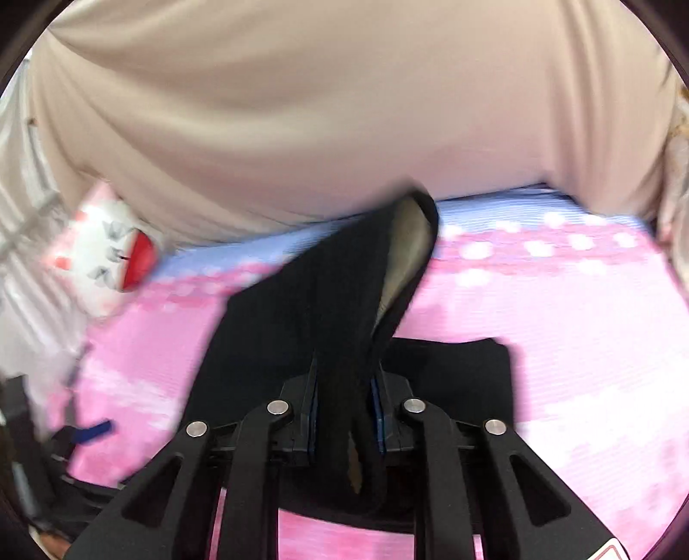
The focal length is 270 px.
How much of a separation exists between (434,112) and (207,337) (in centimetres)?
45.3

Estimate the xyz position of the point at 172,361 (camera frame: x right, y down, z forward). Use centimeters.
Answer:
(-27.6, 11.3, 34.8)

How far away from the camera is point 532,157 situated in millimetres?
303

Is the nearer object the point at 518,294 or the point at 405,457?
the point at 405,457

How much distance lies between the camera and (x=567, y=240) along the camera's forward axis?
11.70 inches

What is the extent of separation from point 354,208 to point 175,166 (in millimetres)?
363

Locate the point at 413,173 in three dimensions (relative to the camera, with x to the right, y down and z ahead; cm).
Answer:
(10.0, -17.6, 36.6)

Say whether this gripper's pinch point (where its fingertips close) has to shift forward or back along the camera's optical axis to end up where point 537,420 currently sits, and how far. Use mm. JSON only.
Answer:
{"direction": "forward", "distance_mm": 36}

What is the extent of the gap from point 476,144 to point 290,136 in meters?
0.260

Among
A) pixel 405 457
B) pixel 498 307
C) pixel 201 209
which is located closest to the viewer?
pixel 405 457

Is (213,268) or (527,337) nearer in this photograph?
(527,337)

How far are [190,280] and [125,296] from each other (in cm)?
28.6

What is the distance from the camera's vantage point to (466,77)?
0.730ft

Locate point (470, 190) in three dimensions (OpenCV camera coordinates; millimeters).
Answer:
(212, -172, 400)

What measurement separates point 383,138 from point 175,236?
0.615 m

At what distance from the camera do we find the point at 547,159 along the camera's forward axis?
0.975 feet

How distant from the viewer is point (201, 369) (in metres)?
0.308

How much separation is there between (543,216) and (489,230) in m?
0.114

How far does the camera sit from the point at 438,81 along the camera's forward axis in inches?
9.27

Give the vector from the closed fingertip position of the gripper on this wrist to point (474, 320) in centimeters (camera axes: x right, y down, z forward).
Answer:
(13.8, -0.4, 13.6)

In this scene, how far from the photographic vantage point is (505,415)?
17.1cm

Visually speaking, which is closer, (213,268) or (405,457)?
(405,457)

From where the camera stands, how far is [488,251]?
13.04 inches

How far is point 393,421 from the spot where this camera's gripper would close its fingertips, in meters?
0.054

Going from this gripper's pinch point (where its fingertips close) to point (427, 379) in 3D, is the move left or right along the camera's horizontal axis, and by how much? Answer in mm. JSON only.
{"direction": "right", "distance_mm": 69}

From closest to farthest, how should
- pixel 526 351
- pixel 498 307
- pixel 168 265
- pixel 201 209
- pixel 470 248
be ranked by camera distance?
pixel 526 351, pixel 498 307, pixel 470 248, pixel 201 209, pixel 168 265

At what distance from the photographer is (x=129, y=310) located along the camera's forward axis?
0.538 meters
